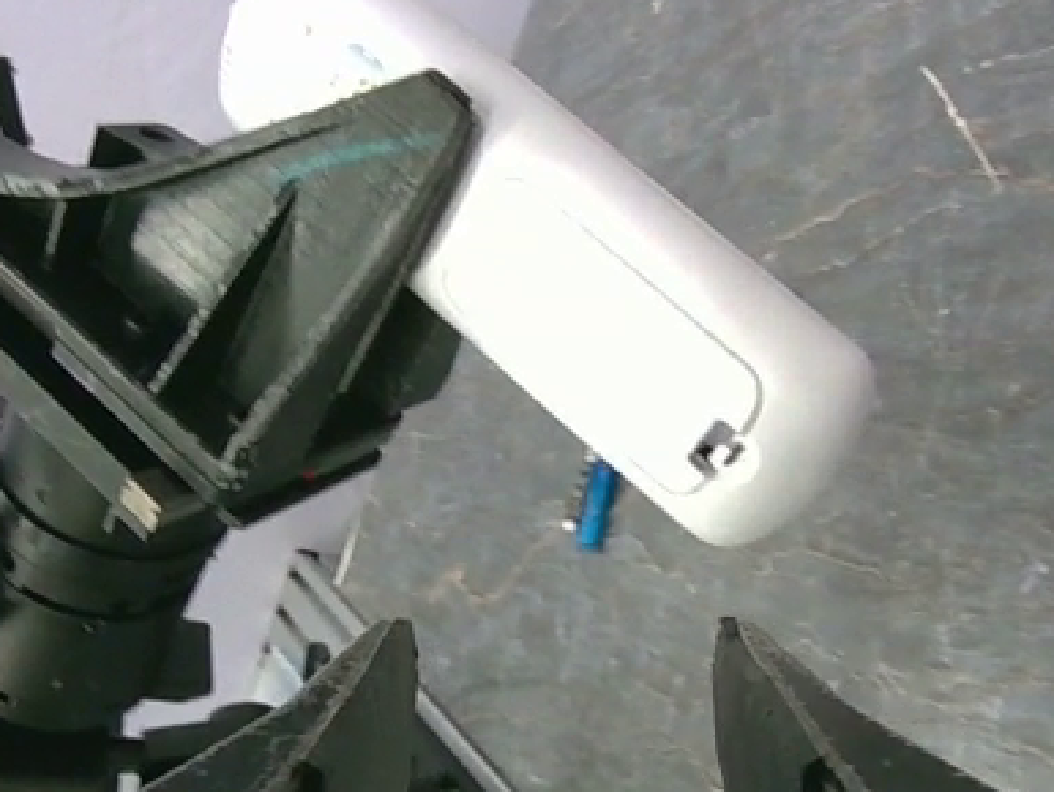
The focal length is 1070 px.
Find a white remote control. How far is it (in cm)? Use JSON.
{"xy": [645, 331], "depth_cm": 17.9}
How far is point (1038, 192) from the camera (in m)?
0.332
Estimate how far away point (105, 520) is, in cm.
24.2
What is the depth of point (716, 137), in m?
0.472
